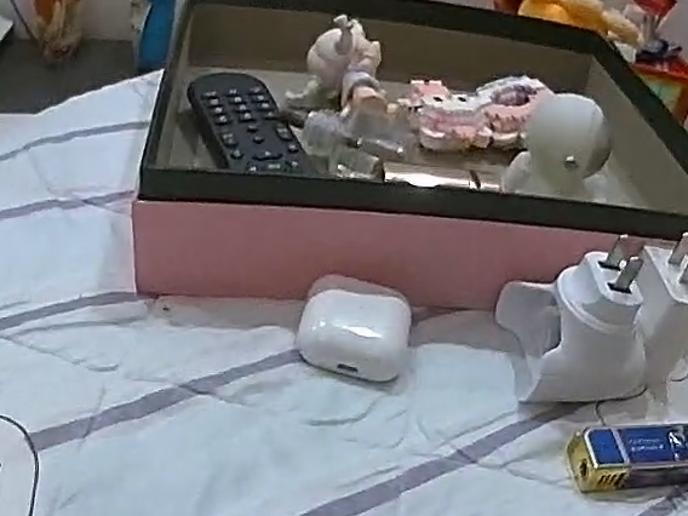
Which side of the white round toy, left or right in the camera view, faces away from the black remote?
right
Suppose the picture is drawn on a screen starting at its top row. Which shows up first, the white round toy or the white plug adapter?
the white round toy
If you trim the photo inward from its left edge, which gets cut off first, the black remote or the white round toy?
the black remote
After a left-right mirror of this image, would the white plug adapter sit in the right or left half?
left
